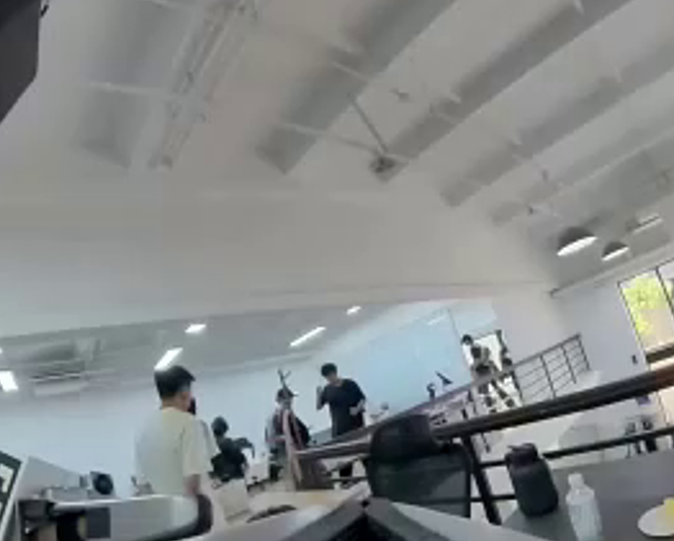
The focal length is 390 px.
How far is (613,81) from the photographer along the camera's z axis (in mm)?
2651

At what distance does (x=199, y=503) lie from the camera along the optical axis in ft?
0.698

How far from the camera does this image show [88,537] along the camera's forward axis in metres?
0.198

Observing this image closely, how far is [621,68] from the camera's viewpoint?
2.560 meters
